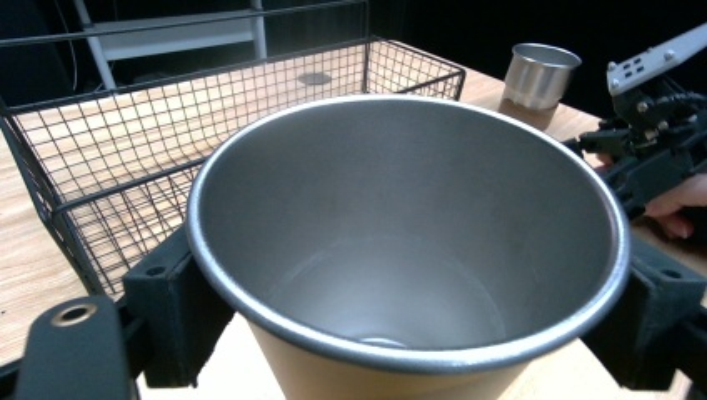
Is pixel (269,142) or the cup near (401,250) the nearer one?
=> pixel (269,142)
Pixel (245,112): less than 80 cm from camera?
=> yes
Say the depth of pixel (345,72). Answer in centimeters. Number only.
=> 55.3
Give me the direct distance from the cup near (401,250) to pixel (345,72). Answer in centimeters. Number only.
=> 47.6
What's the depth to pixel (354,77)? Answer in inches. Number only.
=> 21.4
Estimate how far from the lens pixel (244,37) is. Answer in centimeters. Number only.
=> 182.6
